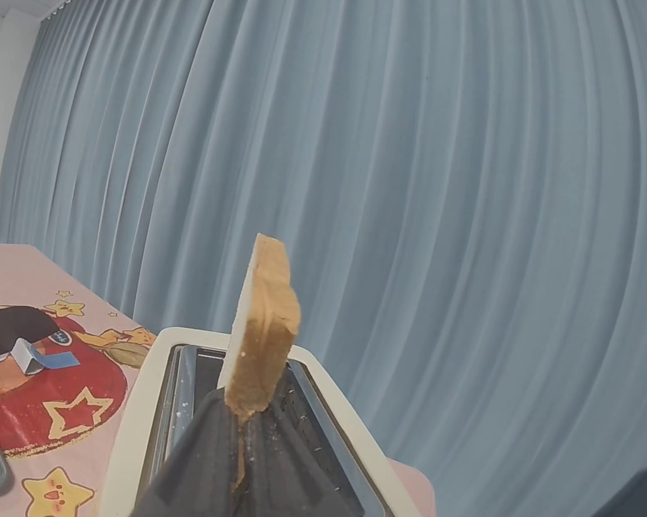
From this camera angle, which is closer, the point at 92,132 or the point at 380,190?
the point at 380,190

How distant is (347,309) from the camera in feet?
2.859

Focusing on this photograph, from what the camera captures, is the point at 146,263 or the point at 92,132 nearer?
the point at 146,263

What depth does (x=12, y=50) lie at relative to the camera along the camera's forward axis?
1.567 metres

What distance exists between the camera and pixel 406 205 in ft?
2.758

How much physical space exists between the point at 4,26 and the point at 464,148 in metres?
4.315

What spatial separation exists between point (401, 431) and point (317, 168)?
2.766 feet

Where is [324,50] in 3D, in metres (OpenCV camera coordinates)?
(0.036, -0.698, 0.879)

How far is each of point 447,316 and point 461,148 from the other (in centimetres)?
45.5

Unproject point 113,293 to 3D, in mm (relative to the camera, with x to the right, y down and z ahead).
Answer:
(-995, 186, 1182)

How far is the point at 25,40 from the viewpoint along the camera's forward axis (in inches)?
64.88

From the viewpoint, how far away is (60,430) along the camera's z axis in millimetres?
195

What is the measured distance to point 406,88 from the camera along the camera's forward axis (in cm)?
81.5

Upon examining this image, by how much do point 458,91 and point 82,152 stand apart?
1.905 meters

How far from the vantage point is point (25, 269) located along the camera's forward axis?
47.5 cm

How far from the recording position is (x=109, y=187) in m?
1.209

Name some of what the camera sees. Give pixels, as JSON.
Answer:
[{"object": "bread", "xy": [262, 324]}, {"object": "toaster", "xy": [137, 478]}]

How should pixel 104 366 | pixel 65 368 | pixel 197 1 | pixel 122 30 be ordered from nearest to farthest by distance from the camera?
pixel 65 368, pixel 104 366, pixel 197 1, pixel 122 30
